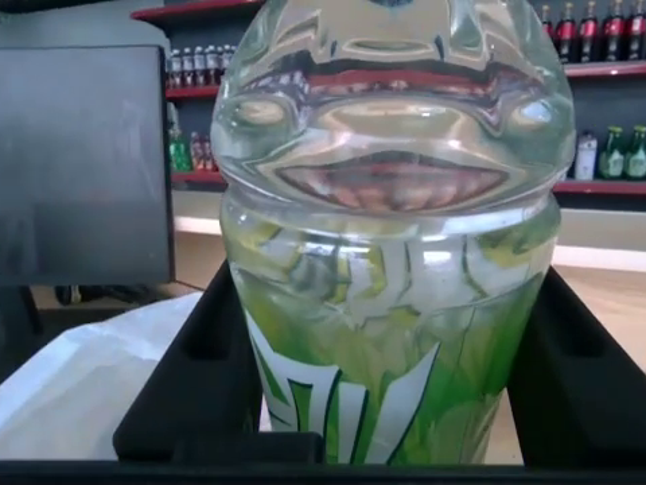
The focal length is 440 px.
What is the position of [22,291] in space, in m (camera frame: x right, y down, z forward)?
(-0.421, 0.069, 0.640)

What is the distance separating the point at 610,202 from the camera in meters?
1.623

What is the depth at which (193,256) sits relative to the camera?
68.5 centimetres

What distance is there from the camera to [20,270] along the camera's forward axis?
60.2cm

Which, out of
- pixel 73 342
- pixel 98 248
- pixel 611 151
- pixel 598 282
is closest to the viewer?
pixel 73 342

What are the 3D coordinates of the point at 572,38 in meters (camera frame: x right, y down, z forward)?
(0.896, -0.733, 1.531)

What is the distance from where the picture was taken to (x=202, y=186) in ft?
7.079

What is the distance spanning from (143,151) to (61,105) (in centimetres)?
12.1

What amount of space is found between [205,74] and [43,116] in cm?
154.6

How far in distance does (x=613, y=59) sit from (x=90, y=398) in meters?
1.865

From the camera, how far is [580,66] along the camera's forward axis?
5.047 ft

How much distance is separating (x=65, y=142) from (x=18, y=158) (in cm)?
6.8

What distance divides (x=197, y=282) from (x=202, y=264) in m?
0.033

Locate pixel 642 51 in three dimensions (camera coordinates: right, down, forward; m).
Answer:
(1.136, -0.678, 1.500)

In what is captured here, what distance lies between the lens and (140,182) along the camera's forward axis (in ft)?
1.830

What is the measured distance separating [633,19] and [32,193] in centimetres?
184.1

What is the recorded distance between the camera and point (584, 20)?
1.511 metres

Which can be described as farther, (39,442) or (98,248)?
(98,248)

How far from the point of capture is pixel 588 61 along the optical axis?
1.544 m

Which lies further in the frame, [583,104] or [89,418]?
[583,104]

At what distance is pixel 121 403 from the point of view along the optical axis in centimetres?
38.1

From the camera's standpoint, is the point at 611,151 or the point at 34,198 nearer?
the point at 34,198

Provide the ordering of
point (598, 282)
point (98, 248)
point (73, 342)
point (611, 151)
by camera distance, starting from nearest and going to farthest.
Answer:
point (73, 342) → point (598, 282) → point (98, 248) → point (611, 151)
